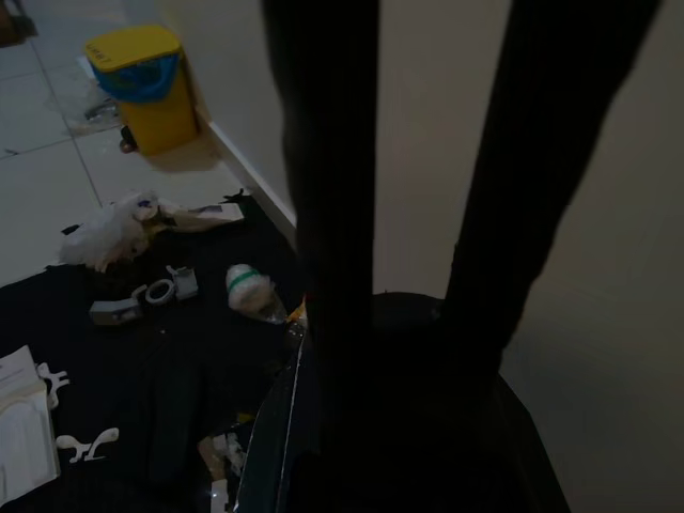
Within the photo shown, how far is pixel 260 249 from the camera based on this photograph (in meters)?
0.913

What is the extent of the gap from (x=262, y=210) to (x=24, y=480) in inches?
24.30

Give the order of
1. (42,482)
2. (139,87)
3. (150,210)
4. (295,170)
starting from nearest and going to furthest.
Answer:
(295,170)
(42,482)
(150,210)
(139,87)

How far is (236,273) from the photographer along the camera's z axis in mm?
809

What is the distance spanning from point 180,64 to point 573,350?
3.457 feet

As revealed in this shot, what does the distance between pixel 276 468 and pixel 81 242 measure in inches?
34.16

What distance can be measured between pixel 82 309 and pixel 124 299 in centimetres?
9.0

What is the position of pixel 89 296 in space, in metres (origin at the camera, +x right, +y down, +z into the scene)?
(-0.489, 0.089, 0.834)

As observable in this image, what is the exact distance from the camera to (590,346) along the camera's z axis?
1.253 feet

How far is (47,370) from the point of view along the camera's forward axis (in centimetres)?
72.5

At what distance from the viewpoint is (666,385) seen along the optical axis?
33.7 centimetres

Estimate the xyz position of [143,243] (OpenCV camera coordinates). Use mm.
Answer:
(-409, -14, 887)

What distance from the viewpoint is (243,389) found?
2.337ft

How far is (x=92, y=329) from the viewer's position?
0.787 meters

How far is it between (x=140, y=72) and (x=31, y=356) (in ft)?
2.132

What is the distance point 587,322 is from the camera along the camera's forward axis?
0.375 meters

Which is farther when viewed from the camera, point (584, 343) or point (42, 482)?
point (42, 482)

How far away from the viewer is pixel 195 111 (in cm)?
116.3

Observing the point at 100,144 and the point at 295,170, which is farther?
the point at 100,144

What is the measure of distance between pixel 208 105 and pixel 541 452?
3.686ft

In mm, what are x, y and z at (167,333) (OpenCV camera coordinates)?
(-318, 150, 782)

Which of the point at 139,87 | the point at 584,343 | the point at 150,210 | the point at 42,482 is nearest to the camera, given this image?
the point at 584,343

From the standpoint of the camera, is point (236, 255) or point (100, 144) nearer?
point (236, 255)
